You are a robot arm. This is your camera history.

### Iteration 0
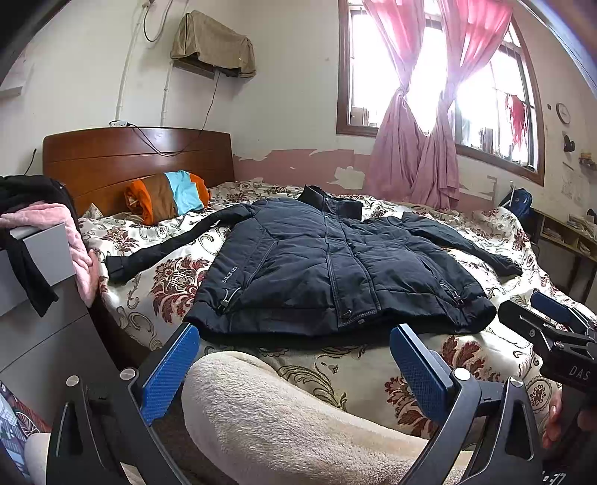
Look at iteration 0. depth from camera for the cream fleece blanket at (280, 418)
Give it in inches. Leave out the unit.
5.3

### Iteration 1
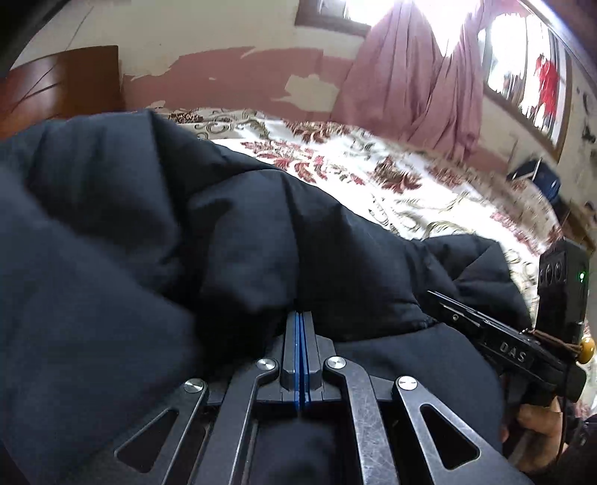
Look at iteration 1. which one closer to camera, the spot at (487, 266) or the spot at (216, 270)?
spot at (216, 270)
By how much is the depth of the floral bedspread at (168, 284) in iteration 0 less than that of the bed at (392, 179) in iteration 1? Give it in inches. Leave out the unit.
4.2

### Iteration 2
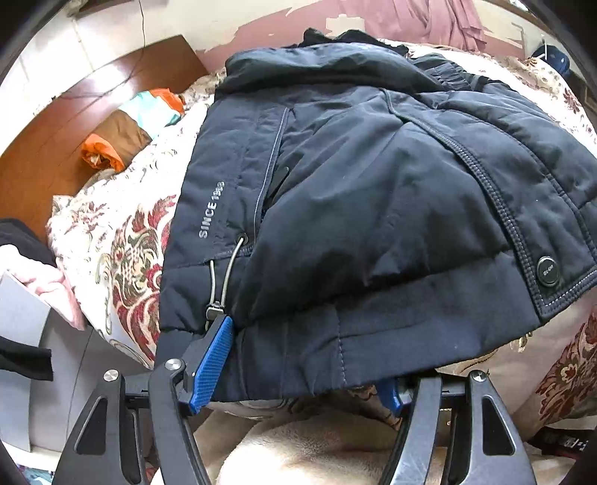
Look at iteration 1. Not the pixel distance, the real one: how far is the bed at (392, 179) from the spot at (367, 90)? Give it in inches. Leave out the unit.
20.8
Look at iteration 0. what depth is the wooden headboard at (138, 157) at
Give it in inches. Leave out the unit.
35.5

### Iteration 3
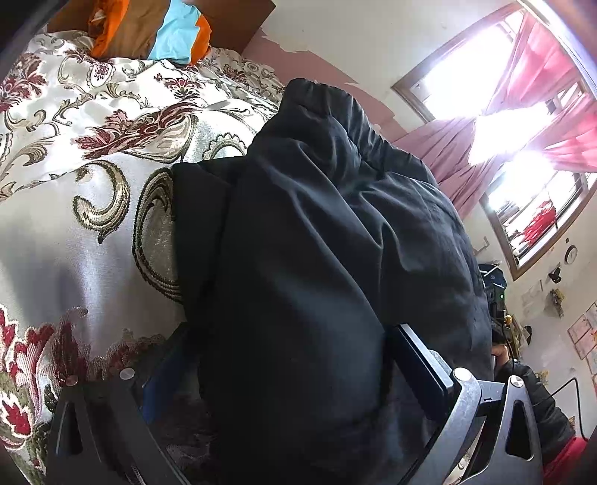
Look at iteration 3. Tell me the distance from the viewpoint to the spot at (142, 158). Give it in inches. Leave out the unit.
3.4
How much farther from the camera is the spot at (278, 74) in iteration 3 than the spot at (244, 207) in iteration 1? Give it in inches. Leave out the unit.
35.6
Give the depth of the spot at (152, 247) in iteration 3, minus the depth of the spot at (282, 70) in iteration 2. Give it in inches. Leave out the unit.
-5.6
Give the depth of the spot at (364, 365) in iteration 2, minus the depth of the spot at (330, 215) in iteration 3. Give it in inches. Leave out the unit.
-0.9
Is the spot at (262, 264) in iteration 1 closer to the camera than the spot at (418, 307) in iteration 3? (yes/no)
Yes
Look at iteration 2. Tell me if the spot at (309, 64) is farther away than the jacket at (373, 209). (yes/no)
Yes
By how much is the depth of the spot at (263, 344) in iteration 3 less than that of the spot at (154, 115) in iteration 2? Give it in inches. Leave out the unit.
22.9
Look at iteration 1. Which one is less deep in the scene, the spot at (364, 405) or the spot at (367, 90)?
spot at (364, 405)
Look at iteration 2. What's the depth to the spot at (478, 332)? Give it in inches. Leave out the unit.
2.6
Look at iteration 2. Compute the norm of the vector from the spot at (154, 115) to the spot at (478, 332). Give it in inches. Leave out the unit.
41.5
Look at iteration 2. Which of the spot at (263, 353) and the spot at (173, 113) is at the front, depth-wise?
spot at (263, 353)
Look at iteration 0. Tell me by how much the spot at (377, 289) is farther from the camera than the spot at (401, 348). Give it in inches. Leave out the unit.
7.1
